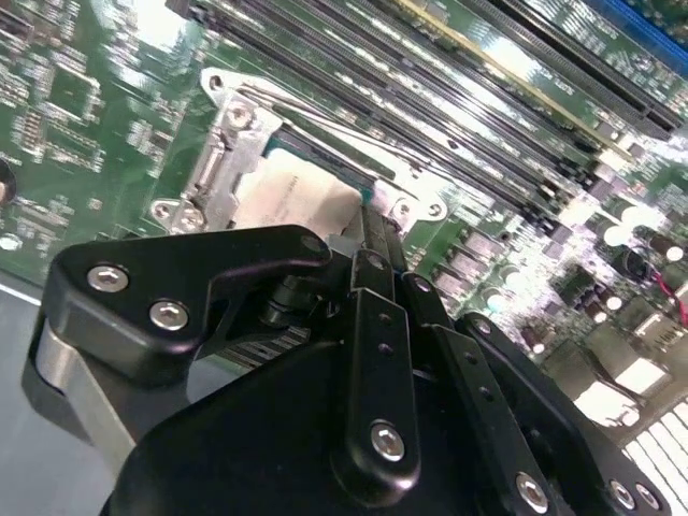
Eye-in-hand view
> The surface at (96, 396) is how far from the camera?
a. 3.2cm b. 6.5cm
b
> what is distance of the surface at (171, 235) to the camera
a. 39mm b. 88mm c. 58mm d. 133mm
b
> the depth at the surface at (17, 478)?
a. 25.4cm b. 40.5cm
a
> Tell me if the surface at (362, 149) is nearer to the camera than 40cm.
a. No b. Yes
b
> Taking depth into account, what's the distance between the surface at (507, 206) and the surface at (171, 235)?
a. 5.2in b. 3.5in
a
